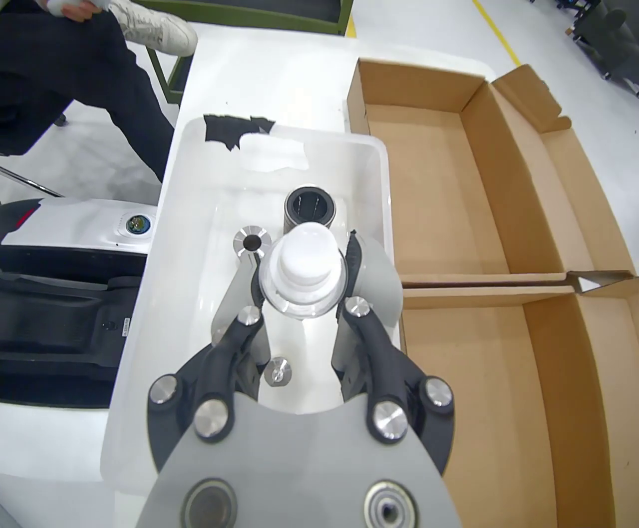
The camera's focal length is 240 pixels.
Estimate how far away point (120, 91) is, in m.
0.501
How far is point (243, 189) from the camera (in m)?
0.311
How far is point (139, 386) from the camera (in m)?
0.164
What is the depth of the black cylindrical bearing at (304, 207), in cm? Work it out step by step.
Real size ≈ 4.9 cm
Edges: (284, 211), (334, 203)
Apparent size = √((334 − 284)² + (211 − 203)²) = 51 px
Distance = focal length × real size / apparent size = 240 × 4.9 / 51 = 23.1 cm
